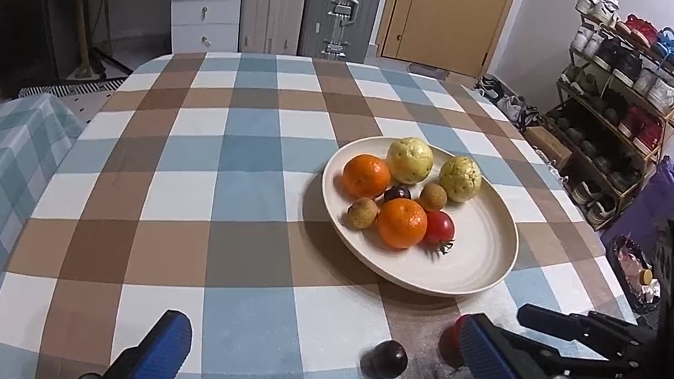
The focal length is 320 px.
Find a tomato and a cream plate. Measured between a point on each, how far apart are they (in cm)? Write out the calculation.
Tomato: pixel (439, 224), depth ≈ 26.4 cm
Cream plate: pixel (480, 259), depth ≈ 27.9 cm
Gap across the image ≈ 6.0 cm
Depth gap = 27.9 - 26.4 = 1.5 cm
Total distance = √(gap across the image² + depth gap²) = √(6.0² + 1.5²) = 6.2 cm
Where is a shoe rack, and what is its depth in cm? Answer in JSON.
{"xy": [580, 166], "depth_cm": 126.5}
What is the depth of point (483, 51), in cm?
209.1
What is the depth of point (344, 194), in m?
0.303
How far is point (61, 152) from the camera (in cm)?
59.9
